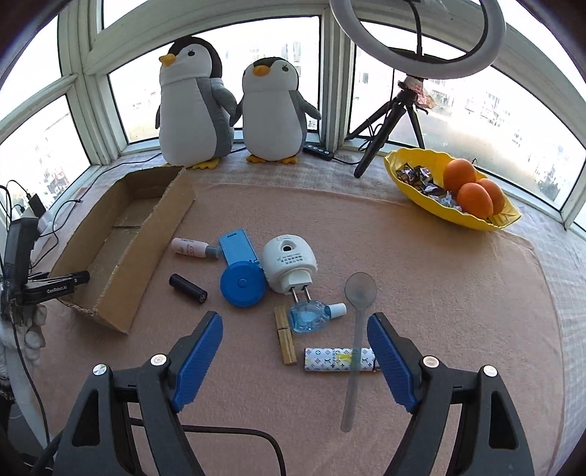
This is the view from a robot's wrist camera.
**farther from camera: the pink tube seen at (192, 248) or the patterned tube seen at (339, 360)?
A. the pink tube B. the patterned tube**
A. the pink tube

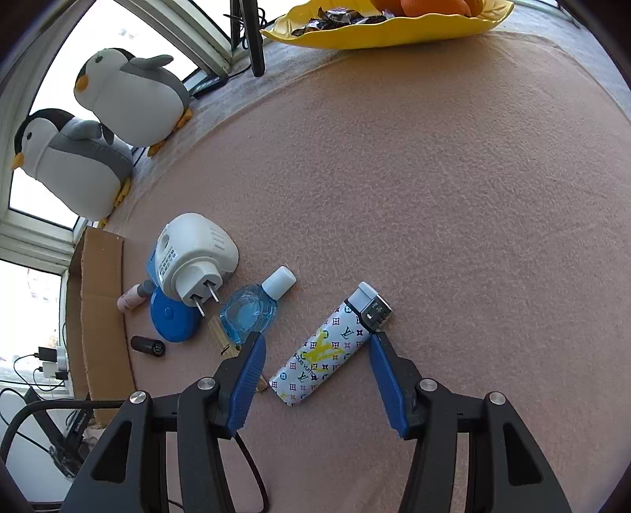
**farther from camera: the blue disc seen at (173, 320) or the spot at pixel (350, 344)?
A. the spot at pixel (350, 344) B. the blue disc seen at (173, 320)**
B. the blue disc seen at (173, 320)

